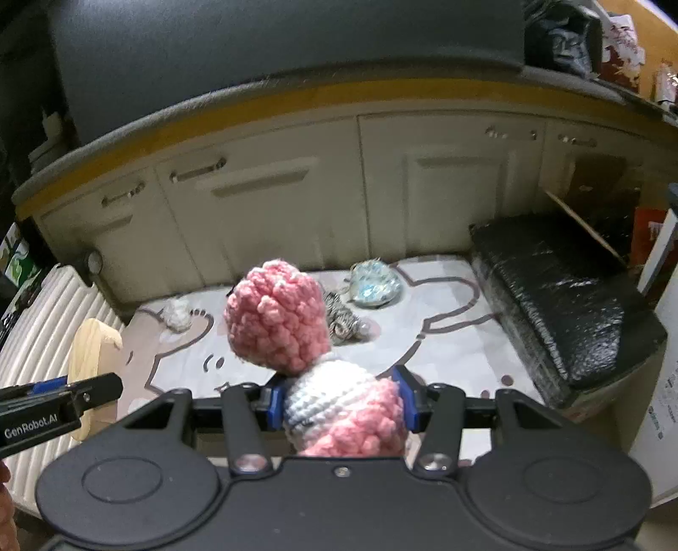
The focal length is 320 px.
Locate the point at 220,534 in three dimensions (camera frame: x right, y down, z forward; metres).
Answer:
(-0.020, 0.038, 0.036)

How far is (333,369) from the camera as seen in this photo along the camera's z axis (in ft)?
0.371

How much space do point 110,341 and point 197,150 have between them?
14.20 inches

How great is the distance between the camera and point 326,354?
0.398ft

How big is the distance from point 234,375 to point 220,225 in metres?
0.263

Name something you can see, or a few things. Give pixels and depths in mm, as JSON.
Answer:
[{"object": "crochet doll", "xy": [279, 322], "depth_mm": 110}, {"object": "board", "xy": [90, 352], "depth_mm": 163}, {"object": "black wrapped box", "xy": [564, 292], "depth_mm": 384}]

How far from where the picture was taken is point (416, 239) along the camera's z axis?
576 millimetres

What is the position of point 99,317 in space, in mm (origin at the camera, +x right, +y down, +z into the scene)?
(-500, 47, 499)

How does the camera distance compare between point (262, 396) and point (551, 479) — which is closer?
point (551, 479)

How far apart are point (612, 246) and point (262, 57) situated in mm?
686

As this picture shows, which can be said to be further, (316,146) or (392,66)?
(316,146)

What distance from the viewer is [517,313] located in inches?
15.83

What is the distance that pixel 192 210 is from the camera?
0.493 m

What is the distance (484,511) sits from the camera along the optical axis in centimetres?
4.0

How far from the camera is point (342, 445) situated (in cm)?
9.1

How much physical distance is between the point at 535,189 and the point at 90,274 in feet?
2.946

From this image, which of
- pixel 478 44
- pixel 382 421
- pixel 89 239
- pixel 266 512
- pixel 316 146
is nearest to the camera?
pixel 266 512

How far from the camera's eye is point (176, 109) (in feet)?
1.112
